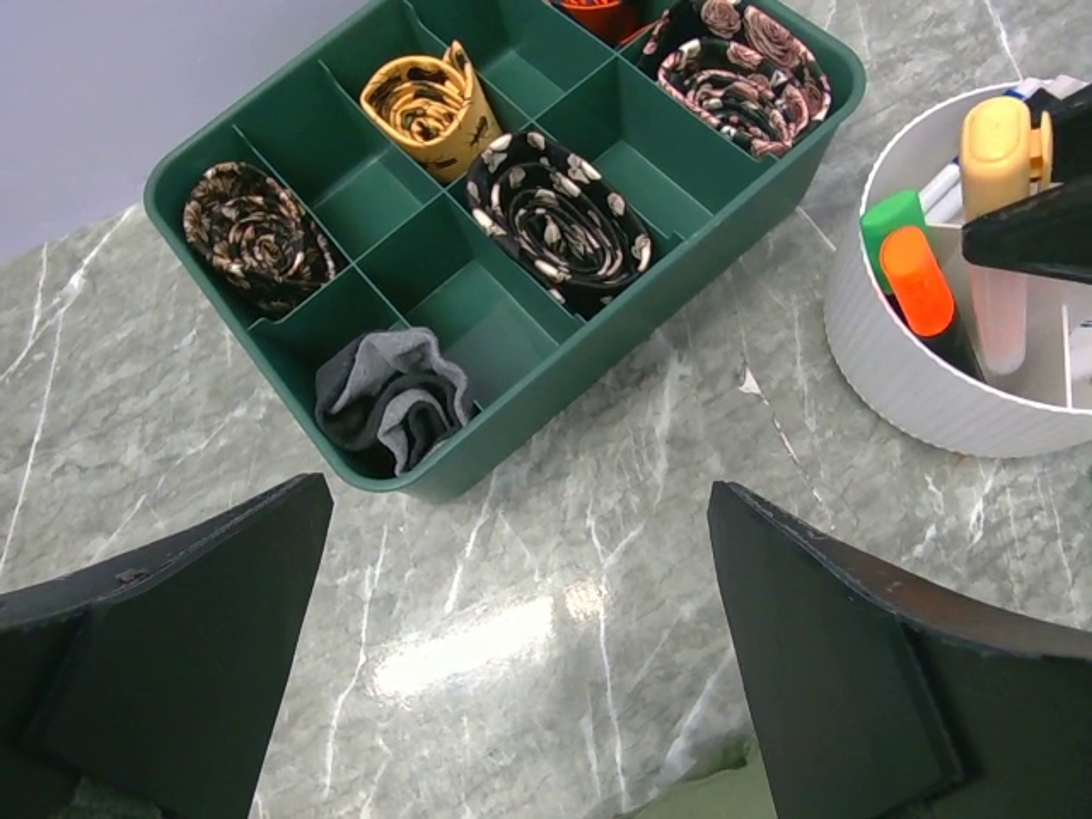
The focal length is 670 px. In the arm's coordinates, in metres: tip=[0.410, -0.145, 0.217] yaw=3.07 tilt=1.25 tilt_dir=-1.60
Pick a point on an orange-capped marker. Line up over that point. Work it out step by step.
Orange-capped marker: at (918, 285)
Spot straight below the gripper: (588, 590)
Gap right in the picture ≈ 0.129 m
Gap up in the picture ≈ 0.091 m
Picture right, in the arm's axes = (cos(yaw), sin(yaw)) = (cos(3.07), sin(3.07)) = (-0.997, 0.072)
Picture up, in the arm's axes = (-sin(yaw), cos(yaw)) = (-0.072, -0.997)
Move = gap right × picture right + gap up × picture up = 0.129 × (-0.997, 0.072) + 0.091 × (-0.072, -0.997) = (-0.135, -0.081) m
Goal = tip + move = (0.410, -0.145) + (-0.135, -0.081) = (0.275, -0.226) m
Length of the move = √((-0.135)² + (-0.081)²) = 0.157 m
Lined up before moving (within 0.02 m)? 0.157 ≥ 0.02, so no
